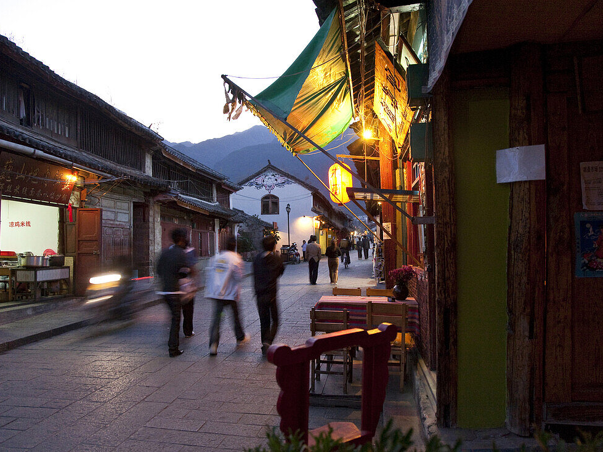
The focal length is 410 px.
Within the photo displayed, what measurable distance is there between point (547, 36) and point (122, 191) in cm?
1397

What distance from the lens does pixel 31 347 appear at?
7.23 m

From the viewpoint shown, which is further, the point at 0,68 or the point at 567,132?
the point at 0,68

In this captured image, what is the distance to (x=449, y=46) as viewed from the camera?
110 inches

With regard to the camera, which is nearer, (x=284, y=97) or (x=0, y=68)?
(x=284, y=97)

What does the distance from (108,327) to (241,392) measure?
13.0 ft

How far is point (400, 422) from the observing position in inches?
164

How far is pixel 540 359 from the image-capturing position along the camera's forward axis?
3281mm

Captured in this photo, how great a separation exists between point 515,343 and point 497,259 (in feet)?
2.20

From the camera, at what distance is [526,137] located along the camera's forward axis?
10.8 feet

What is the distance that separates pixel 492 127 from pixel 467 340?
1.78 metres

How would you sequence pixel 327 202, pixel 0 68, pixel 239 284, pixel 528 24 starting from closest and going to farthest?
pixel 528 24, pixel 239 284, pixel 0 68, pixel 327 202

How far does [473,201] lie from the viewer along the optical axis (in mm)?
3455

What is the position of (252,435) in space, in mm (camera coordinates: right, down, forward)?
(-457, 1937, 3816)

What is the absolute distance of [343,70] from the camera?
6.26 m

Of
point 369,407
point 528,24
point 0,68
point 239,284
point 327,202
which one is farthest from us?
point 327,202

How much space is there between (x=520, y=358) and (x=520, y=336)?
0.56 ft

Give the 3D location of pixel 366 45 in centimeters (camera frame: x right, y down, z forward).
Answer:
(102, -283, 647)

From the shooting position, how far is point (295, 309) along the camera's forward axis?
10.5 metres

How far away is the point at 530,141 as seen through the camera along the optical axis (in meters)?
3.29

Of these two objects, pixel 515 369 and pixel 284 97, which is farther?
pixel 284 97

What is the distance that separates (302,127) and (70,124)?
30.0 feet

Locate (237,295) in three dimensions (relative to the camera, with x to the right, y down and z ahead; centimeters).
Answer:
(-101, 110, 649)
